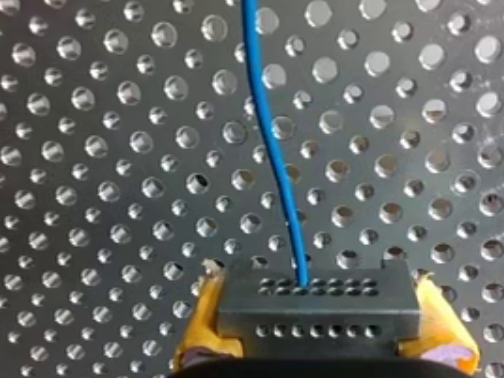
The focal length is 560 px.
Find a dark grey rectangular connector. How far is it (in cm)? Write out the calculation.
Location: (346, 316)
Opposite edges: (219, 309), (418, 309)
Apparent size = 418 - 219 = 199 px
Real size: about 4.0 cm
Depth = focal length * real size / apparent size = 560 * 4.0 / 199 = 11.3 cm
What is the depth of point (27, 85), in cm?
23.3
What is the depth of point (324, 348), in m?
0.116
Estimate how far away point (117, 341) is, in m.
0.276
